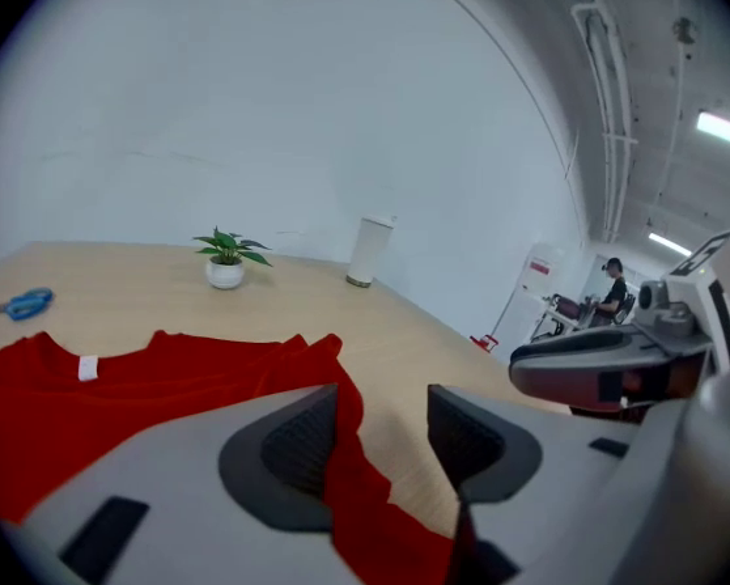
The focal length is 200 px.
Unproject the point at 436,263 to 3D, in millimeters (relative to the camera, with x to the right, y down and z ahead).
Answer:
(344, -140, 910)

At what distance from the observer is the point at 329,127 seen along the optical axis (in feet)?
1.576

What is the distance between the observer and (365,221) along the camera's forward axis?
451 millimetres

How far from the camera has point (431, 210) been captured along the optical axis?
2.504 ft

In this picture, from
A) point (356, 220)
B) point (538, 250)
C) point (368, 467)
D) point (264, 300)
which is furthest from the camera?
point (538, 250)

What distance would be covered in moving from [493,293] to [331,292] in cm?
140.7

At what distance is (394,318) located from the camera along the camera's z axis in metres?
0.389

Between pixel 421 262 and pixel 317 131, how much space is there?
64.8 cm

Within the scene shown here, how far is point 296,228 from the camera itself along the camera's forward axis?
22.85 inches

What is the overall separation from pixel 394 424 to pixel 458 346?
0.802 feet

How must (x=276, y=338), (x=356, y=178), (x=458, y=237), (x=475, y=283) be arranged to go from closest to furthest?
1. (x=276, y=338)
2. (x=356, y=178)
3. (x=458, y=237)
4. (x=475, y=283)

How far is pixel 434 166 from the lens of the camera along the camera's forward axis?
678 millimetres

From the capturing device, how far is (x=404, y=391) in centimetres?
20.7

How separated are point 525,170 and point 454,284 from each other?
3.049ft

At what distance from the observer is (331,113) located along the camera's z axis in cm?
46.2

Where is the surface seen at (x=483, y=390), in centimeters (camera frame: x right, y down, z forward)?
(16.7, 14.2, 23.7)

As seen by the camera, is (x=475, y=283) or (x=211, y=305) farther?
(x=475, y=283)

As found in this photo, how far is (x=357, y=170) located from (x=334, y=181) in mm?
87

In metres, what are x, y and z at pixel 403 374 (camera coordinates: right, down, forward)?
(0.048, 0.105, 0.235)

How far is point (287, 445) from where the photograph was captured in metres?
0.053

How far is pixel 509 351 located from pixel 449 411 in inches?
80.17

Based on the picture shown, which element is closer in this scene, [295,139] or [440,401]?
[440,401]
